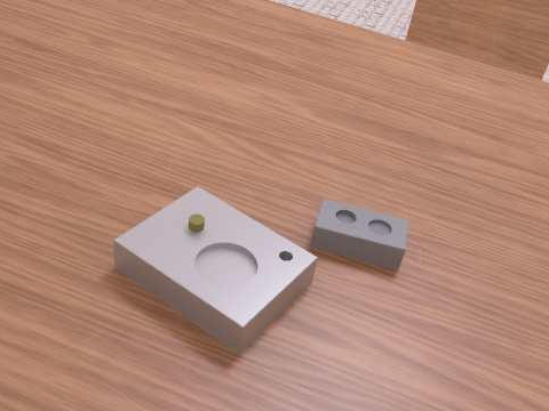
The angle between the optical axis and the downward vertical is 51 degrees.
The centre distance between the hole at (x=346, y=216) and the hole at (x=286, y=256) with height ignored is 2.7 inches.
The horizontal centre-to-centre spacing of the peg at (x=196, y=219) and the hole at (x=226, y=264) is 1.5 inches.
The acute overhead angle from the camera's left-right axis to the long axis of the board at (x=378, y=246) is 13 degrees.
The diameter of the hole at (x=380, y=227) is 0.7 inches.
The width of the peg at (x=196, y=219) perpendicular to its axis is 0.4 inches.
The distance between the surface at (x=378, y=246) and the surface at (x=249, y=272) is 3.8 inches.
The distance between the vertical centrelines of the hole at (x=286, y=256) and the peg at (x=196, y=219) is 2.4 inches.
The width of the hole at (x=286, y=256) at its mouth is 0.4 inches.
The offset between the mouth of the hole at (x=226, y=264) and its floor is 0.2 inches.
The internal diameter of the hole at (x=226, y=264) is 1.5 inches.
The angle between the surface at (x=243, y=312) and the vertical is 90 degrees.
